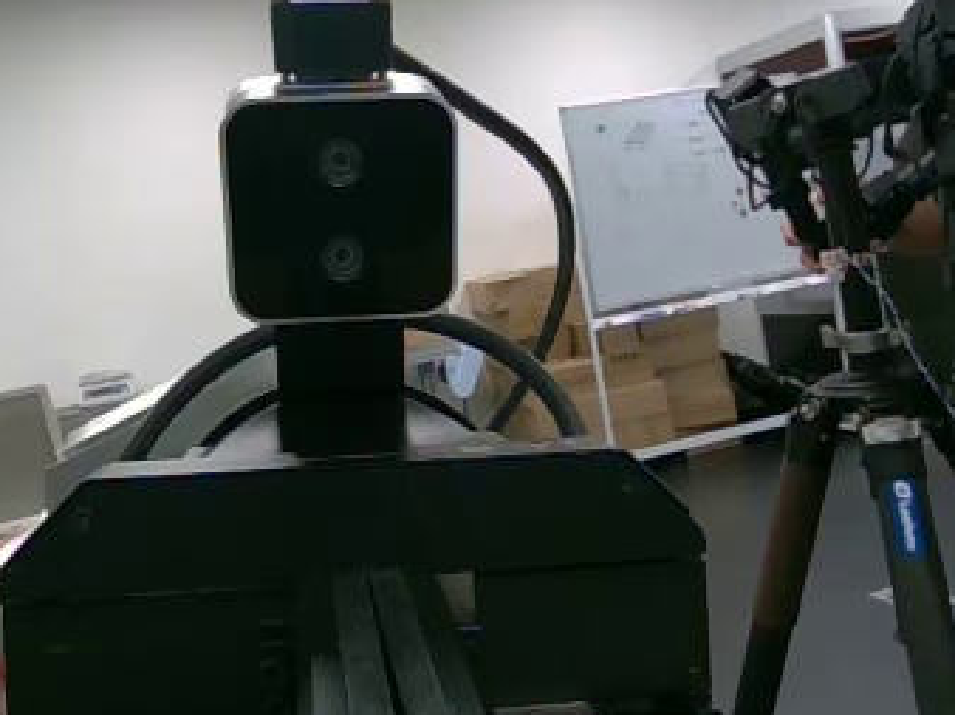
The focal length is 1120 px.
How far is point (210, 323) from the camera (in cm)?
500.8
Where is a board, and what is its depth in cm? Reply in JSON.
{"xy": [656, 199], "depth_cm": 482.7}
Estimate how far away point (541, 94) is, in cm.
547.0
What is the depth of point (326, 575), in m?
0.173
